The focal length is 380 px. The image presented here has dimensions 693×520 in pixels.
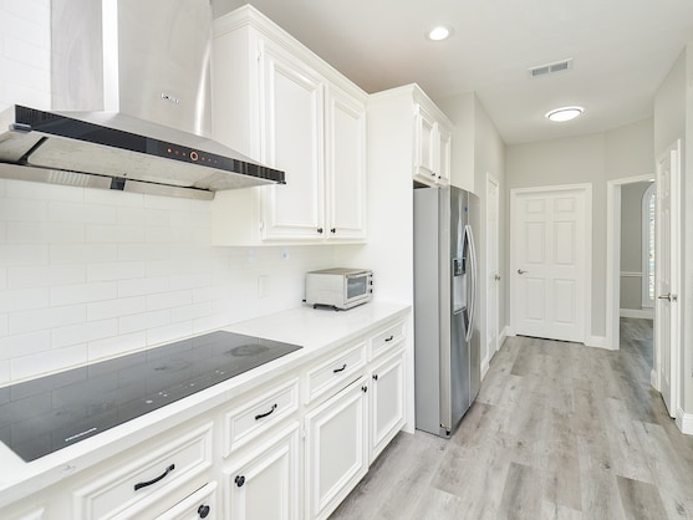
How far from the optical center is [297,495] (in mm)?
1560

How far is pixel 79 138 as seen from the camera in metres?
0.98

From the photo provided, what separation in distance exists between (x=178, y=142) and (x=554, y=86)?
351 cm

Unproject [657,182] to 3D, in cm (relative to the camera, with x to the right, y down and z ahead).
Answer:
(275, -69, 339)

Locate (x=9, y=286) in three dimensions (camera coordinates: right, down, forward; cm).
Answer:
(-112, 9, 124)

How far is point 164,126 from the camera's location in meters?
1.39

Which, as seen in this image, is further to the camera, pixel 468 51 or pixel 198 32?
pixel 468 51

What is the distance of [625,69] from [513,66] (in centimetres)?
96

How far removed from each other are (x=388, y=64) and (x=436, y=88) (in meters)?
0.72

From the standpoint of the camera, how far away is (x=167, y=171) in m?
1.51

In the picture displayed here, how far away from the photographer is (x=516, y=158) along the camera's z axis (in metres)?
5.41

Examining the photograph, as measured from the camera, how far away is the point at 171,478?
1059 millimetres

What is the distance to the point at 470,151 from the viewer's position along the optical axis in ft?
11.9

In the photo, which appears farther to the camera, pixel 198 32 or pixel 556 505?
pixel 556 505

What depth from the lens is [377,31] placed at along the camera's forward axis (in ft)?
8.37

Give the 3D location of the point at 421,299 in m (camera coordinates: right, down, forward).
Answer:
(0.53, 0.28, 2.71)

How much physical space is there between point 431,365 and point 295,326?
1158 millimetres

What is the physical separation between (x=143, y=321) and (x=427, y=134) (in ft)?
7.82

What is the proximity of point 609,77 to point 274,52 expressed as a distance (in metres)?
3.08

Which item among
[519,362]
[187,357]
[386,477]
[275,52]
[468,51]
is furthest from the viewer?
[519,362]

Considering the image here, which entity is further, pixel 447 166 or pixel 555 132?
pixel 555 132

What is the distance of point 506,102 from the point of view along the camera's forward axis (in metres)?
3.85

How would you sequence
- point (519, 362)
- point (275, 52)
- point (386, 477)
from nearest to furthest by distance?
point (275, 52) < point (386, 477) < point (519, 362)
